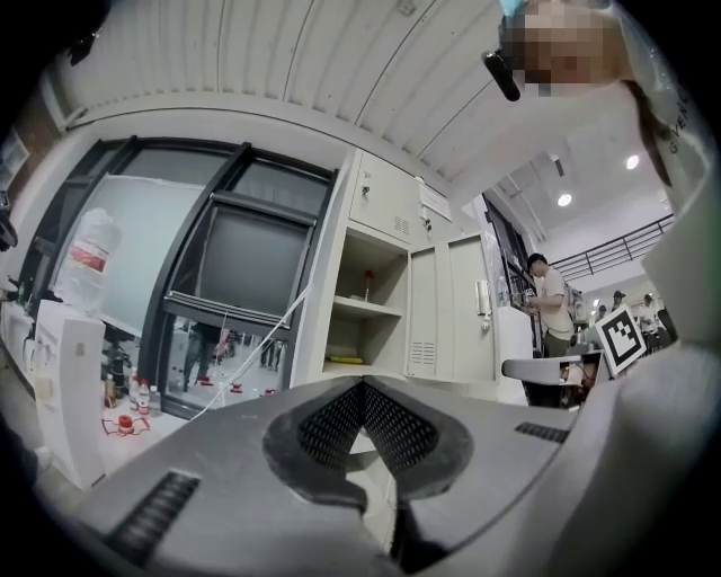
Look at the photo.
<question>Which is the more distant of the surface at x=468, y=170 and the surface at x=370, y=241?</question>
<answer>surface at x=468, y=170</answer>
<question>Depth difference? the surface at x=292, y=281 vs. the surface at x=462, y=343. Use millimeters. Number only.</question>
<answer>803</answer>
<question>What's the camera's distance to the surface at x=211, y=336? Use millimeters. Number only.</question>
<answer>915</answer>
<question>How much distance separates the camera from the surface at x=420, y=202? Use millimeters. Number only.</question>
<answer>729</answer>
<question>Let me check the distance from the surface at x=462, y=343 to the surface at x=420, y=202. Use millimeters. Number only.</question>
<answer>643</answer>
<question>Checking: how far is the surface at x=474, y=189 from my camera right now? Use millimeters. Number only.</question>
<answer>1510</answer>
